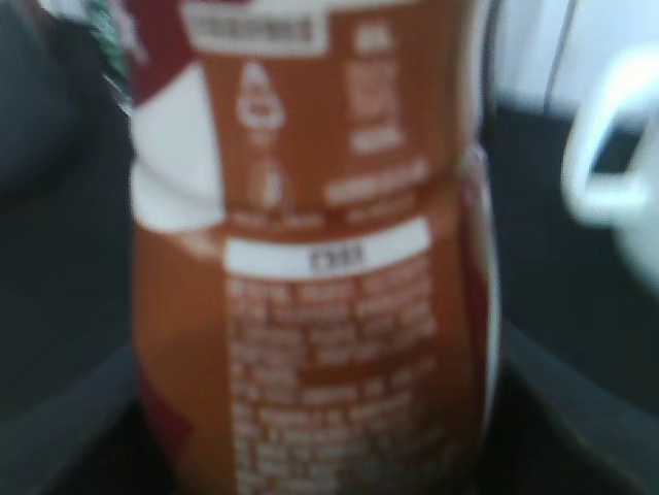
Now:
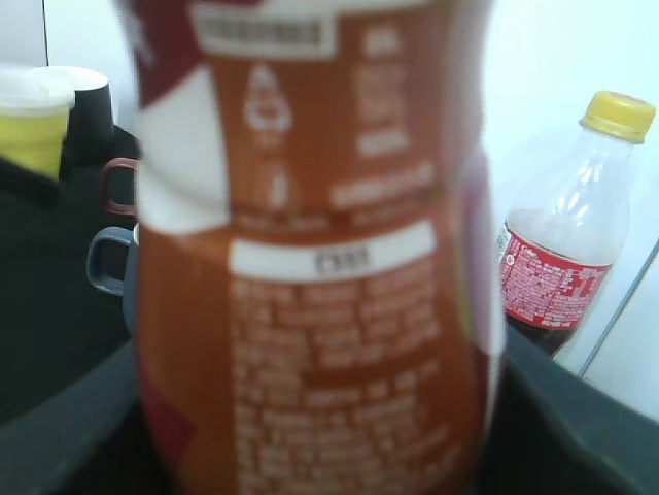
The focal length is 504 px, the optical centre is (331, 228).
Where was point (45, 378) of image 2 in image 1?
out of view
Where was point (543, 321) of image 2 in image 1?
out of view
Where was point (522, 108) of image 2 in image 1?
out of view
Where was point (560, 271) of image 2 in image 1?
out of view
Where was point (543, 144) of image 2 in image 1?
out of view
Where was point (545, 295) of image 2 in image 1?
out of view
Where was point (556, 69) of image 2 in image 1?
out of view
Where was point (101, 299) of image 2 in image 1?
out of view
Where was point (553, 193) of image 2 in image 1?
out of view
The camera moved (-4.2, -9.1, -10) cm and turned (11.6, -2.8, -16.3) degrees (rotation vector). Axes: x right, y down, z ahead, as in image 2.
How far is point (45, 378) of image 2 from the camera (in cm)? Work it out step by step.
In image 1: out of view, so can't triangulate
Depth ≈ 29.2 cm
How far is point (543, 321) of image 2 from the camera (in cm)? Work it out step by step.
In image 1: out of view, so can't triangulate
Depth ≈ 27.9 cm
